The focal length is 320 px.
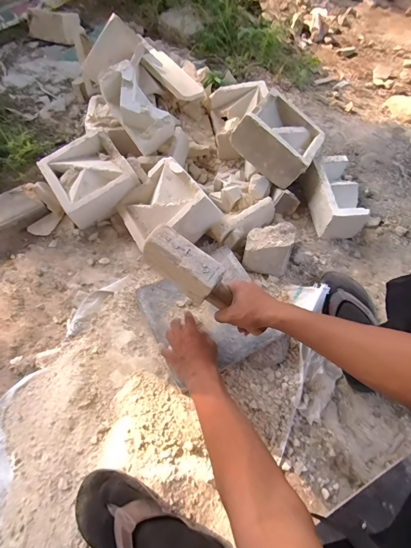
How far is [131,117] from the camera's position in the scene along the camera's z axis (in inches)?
32.33

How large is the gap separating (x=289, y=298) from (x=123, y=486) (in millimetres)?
501

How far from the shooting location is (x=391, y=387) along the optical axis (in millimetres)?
360

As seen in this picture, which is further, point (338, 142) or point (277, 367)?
point (338, 142)

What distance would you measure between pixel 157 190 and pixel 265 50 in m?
0.836

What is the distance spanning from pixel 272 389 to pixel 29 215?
0.729 meters

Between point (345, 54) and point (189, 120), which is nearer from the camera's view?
point (189, 120)

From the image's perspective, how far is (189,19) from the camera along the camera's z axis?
1.268 meters

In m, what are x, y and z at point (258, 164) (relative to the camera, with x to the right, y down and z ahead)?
(0.140, -0.291, 0.840)

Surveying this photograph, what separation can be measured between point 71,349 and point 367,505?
59.7cm

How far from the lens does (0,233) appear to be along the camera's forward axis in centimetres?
82.3

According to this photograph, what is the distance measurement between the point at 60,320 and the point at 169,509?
45.1cm

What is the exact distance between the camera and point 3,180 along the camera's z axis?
3.040 ft

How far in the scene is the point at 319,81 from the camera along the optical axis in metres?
1.503

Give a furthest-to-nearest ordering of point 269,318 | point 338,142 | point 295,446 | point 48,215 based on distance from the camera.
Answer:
1. point 338,142
2. point 48,215
3. point 295,446
4. point 269,318

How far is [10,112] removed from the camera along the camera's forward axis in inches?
43.94

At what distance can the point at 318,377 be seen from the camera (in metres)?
0.651

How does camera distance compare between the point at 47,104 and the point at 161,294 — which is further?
the point at 47,104

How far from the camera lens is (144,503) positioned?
0.490 m

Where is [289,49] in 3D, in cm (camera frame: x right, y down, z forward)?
(43.2, -115.2, 162.8)

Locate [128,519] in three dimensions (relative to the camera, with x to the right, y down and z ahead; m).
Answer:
(-0.115, 0.367, 0.474)

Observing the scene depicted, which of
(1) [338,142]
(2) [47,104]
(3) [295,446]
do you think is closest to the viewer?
(3) [295,446]

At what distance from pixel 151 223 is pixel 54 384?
1.376 feet
